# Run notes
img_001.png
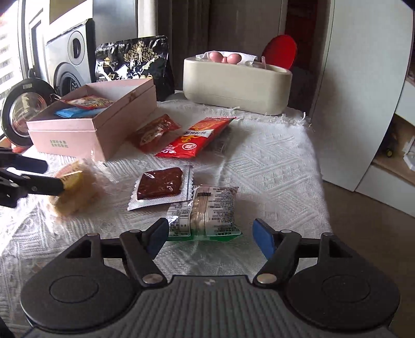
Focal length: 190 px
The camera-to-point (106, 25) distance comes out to 51 cm.
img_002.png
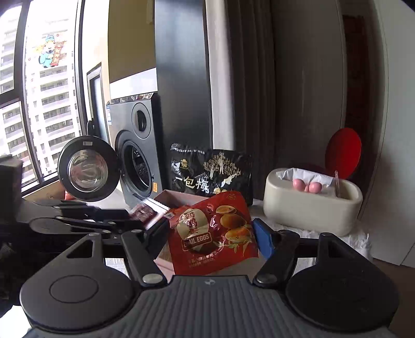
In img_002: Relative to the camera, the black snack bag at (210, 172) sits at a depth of 49 cm.
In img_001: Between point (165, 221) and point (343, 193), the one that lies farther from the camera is point (343, 193).
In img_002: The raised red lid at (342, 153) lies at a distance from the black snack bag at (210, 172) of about 49 cm.
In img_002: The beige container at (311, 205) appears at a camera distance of 37 cm.
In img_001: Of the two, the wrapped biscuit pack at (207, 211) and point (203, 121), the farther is point (203, 121).
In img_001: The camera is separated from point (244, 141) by 30 cm.
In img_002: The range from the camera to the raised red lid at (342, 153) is 57 cm.
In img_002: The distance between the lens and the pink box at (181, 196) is 46 cm.
